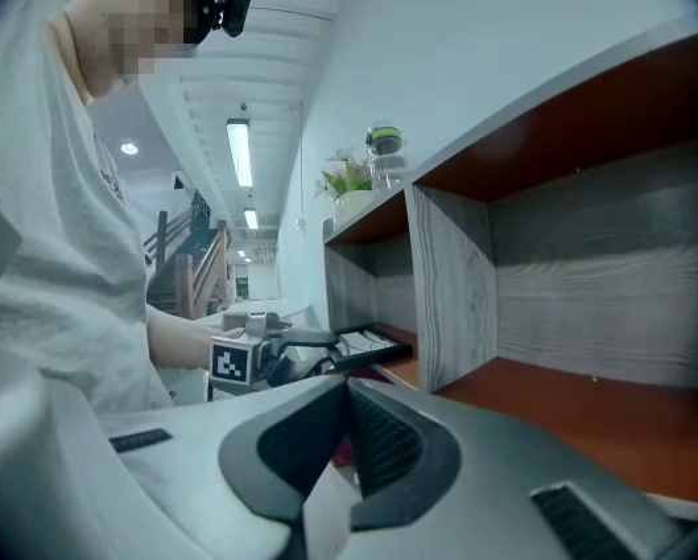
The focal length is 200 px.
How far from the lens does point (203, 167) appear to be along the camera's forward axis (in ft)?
6.262

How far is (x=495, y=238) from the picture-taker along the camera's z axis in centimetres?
21.1

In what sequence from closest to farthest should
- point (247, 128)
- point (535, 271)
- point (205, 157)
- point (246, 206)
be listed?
point (535, 271) → point (247, 128) → point (205, 157) → point (246, 206)

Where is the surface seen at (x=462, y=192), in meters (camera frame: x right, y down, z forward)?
(0.124, -0.095, 0.187)

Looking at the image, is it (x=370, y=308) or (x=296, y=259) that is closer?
(x=370, y=308)

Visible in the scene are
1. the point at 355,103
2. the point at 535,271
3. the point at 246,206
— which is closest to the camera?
the point at 535,271

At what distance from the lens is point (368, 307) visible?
1.601 ft

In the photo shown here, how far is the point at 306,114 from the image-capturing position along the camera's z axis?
1.242m

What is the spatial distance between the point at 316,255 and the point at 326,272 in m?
0.653

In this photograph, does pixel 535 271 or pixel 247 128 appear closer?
pixel 535 271

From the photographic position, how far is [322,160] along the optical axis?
89.6cm

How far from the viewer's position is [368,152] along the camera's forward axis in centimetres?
32.2

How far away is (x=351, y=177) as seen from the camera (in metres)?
0.385

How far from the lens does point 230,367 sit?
21.3 centimetres

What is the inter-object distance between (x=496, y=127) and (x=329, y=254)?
39.5 cm

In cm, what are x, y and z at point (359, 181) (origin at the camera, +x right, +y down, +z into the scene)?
(2.1, -20.0, 37.7)

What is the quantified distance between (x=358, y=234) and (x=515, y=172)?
27.5 centimetres

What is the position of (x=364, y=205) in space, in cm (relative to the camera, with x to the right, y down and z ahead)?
(3.0, -14.1, 35.9)

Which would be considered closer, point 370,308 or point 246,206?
point 370,308

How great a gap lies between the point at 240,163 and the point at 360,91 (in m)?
1.807

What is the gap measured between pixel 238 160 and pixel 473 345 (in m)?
2.334

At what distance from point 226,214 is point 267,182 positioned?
47.19 inches

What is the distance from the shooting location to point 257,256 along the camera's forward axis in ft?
12.372
